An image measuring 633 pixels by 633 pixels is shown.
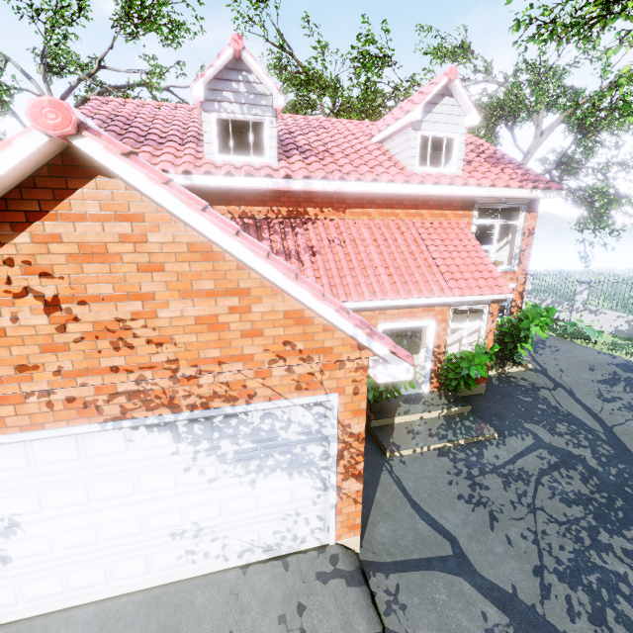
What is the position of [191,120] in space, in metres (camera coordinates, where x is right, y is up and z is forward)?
(-4.16, 6.53, 10.53)

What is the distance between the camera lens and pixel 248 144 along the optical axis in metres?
14.1

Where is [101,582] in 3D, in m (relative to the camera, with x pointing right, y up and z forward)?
(-2.85, -3.51, 4.19)

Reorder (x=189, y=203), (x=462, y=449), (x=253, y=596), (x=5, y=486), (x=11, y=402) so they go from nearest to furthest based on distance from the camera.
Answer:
(x=189, y=203) < (x=11, y=402) < (x=5, y=486) < (x=253, y=596) < (x=462, y=449)

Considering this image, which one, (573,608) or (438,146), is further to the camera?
(438,146)

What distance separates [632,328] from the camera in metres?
14.9

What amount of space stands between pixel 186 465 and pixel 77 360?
72.2 inches

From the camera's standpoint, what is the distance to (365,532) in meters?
5.43

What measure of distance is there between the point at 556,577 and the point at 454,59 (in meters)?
25.9

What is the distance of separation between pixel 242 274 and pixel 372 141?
10515 millimetres

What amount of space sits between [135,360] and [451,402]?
8.21m

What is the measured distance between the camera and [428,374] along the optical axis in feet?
30.7

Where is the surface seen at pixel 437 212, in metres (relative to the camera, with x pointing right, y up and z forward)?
(4.00, 3.45, 10.46)

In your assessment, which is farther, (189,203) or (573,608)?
(573,608)

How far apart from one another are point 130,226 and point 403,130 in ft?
31.6

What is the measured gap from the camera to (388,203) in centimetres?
996

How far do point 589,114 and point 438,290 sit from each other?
8791mm

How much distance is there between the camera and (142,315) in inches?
134

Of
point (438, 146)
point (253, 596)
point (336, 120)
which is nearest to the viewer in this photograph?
point (253, 596)

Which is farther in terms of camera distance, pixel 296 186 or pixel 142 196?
pixel 296 186

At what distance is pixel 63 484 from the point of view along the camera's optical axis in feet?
12.3

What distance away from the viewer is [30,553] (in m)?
3.85

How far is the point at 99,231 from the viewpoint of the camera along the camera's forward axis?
3.11m
